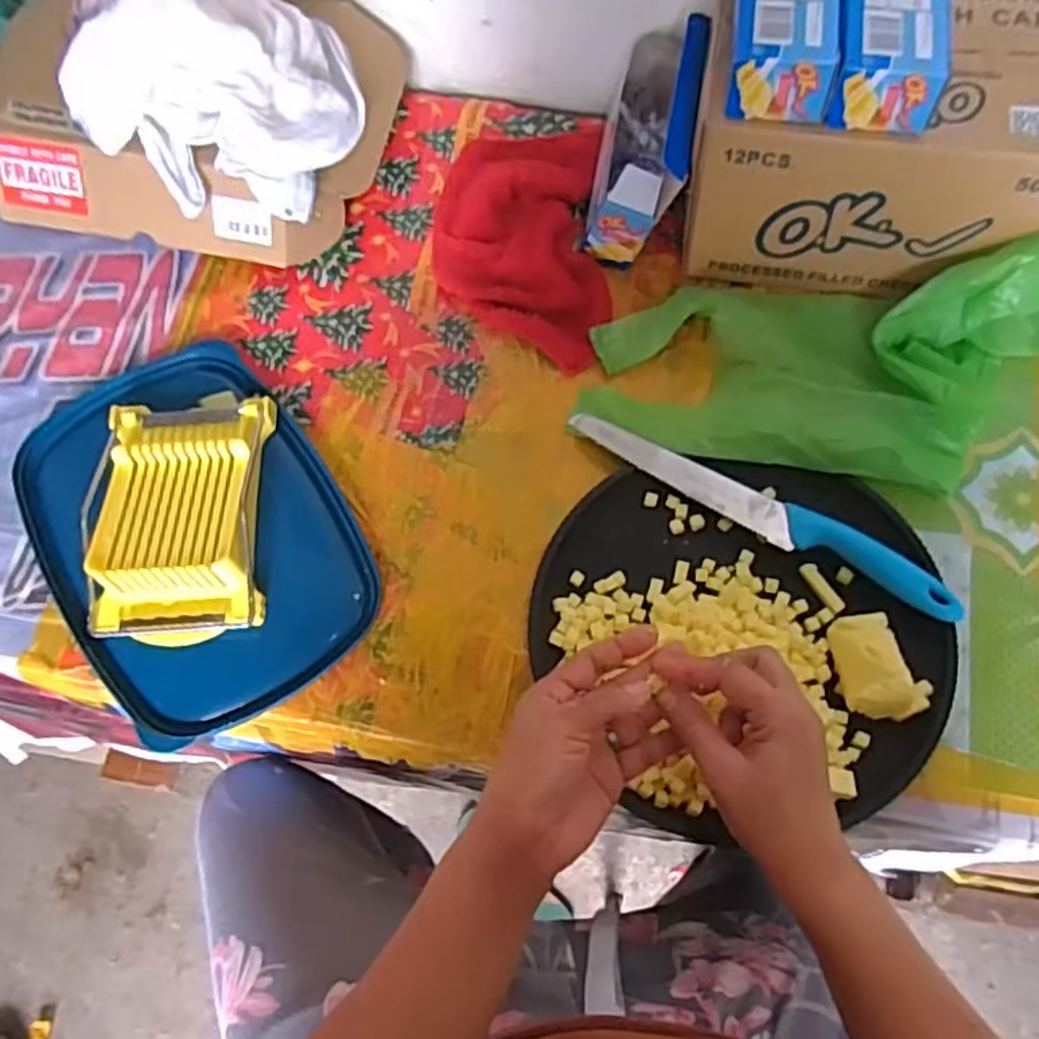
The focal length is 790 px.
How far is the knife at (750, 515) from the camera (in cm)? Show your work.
Opposite edges: (571, 428), (959, 603)
True size across the view ≈ 31.8 cm
Apparent size = sqrt((959 - 571)^2 + (603 - 428)^2) = 426 px
Distance = focal length * true size / apparent size = 790 * 31.8 / 426 = 59.0 cm
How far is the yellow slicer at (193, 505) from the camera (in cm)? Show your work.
Opposite edges: (204, 397), (202, 643)
True size across the view ≈ 18.7 cm
Apparent size = sqrt((204 - 202)^2 + (643 - 397)^2) = 246 px
Distance = focal length * true size / apparent size = 790 * 18.7 / 246 = 60.1 cm
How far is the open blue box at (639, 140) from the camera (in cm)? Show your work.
Opposite edges: (674, 26), (622, 266)
True size across the view ≈ 20.6 cm
Apparent size = sqrt((674 - 622)^2 + (266 - 26)^2) = 246 px
Distance = focal length * true size / apparent size = 790 * 20.6 / 246 = 66.2 cm
